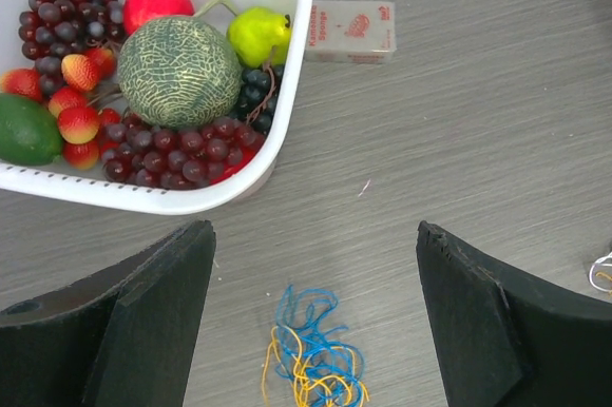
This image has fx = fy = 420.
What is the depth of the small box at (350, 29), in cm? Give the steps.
True size ≈ 7.2 cm
Edges: (349, 61), (352, 1)
Size in pixels = √((352 - 349)² + (61 - 1)²) = 60 px
Distance from the camera = focal length × true size / size in pixels = 420 × 7.2 / 60 = 50.4 cm
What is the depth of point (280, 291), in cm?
45.0
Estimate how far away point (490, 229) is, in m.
0.464
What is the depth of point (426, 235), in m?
0.136
